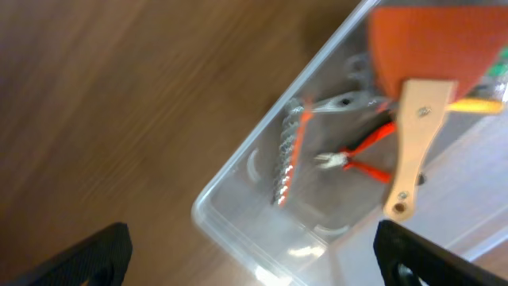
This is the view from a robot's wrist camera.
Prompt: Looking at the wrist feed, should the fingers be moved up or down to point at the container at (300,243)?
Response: Down.

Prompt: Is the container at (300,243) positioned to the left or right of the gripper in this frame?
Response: Right.

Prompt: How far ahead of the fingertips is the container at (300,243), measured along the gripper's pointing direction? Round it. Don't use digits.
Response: Seventeen centimetres.

